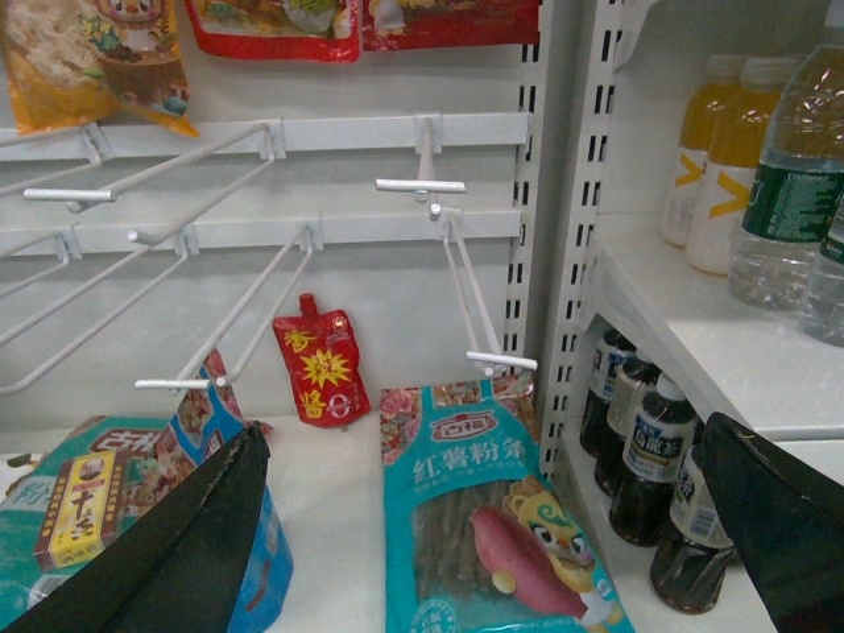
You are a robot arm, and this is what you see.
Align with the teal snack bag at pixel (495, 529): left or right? right
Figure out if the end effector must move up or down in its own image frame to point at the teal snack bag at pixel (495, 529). down
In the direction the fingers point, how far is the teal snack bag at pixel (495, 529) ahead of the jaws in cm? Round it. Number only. 24
